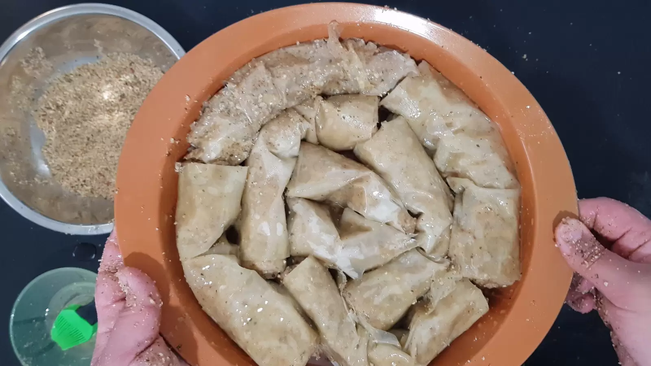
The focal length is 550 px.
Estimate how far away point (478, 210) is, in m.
0.372
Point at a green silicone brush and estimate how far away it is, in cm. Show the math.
Location: (75, 325)
Edge pixels: (55, 342), (95, 308)
Apparent size = sqrt((95 - 55)^2 + (342 - 308)^2) = 52 px
Real size ≈ 4.0 cm
Depth = focal length * real size / apparent size = 550 * 4.0 / 52 = 42.3 cm
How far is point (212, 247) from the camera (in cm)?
36.1
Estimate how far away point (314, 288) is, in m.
0.365
